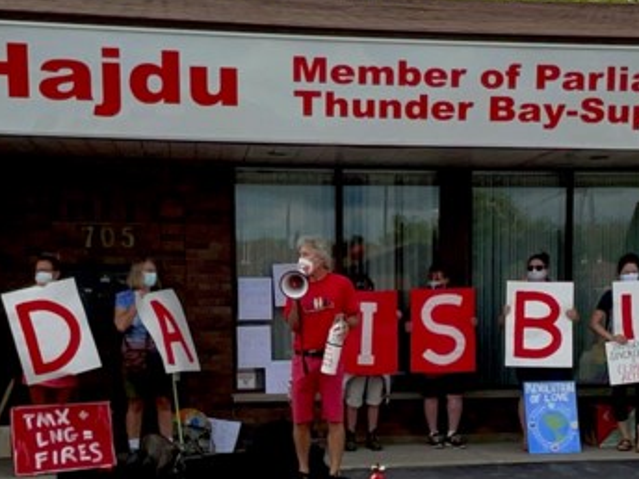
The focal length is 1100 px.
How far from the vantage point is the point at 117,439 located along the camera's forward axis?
415 inches

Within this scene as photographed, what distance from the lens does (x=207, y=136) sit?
9509 mm

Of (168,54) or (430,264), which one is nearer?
(168,54)

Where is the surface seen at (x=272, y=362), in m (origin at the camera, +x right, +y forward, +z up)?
(-0.49, 11.46, -1.29)

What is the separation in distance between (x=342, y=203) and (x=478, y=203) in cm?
151

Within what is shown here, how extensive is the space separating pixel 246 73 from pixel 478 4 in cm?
485

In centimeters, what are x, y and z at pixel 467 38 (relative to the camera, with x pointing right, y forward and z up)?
(129, 979, 173)

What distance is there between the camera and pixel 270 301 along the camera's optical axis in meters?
11.5

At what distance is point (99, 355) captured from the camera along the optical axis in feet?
33.5

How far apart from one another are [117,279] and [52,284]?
1.47 m

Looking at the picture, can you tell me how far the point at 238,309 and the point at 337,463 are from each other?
2.88 m

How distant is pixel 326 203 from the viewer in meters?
11.7

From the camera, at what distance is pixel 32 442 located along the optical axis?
923cm

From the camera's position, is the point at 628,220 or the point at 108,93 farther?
the point at 628,220

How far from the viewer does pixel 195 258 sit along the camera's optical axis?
1131 cm

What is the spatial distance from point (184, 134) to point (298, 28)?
4.29 ft

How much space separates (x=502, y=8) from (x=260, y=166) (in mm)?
3707

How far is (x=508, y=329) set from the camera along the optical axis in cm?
1061

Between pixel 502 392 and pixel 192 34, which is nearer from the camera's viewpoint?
pixel 192 34

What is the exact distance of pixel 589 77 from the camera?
993 centimetres

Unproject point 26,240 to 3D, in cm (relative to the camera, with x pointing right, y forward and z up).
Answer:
(-289, 1112, -3)
